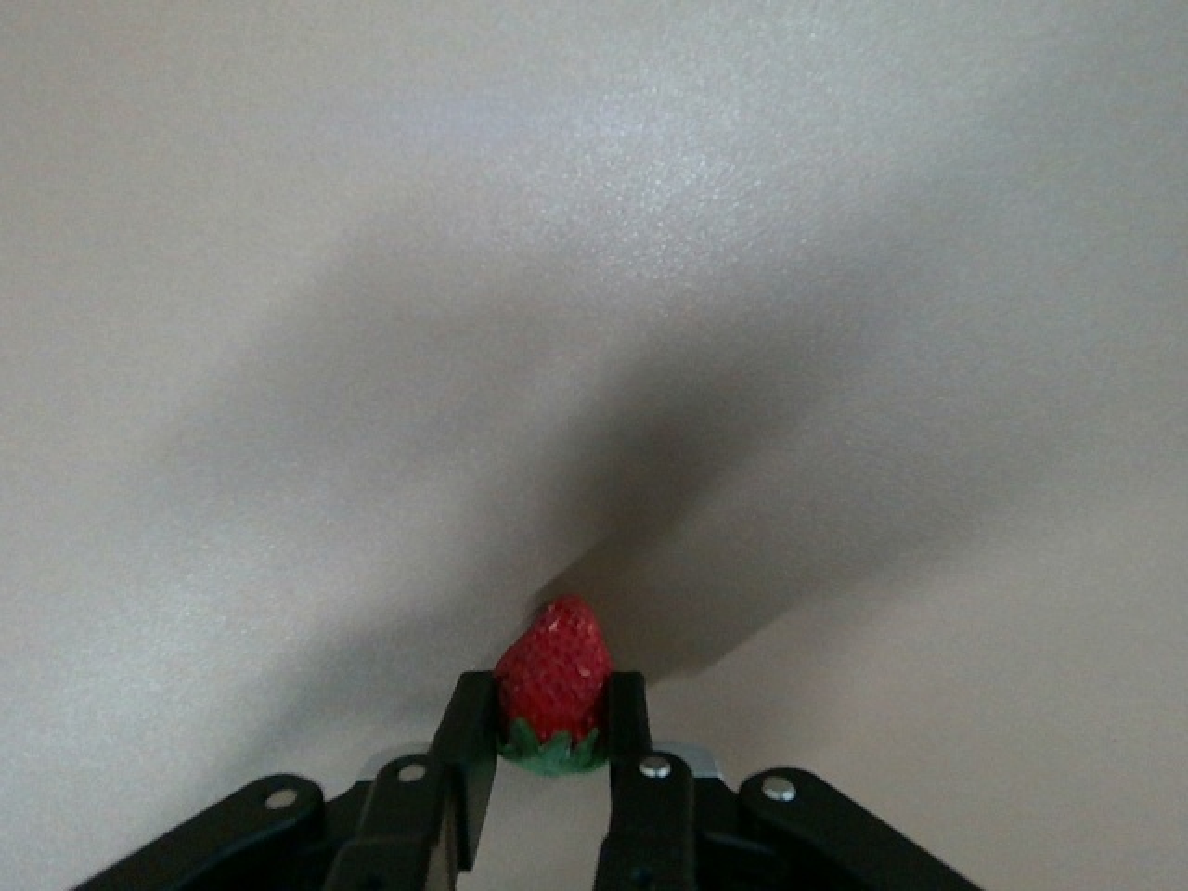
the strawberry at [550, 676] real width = 2.2 centimeters
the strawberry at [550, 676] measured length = 3.5 centimeters
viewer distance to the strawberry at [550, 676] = 15.0 centimeters
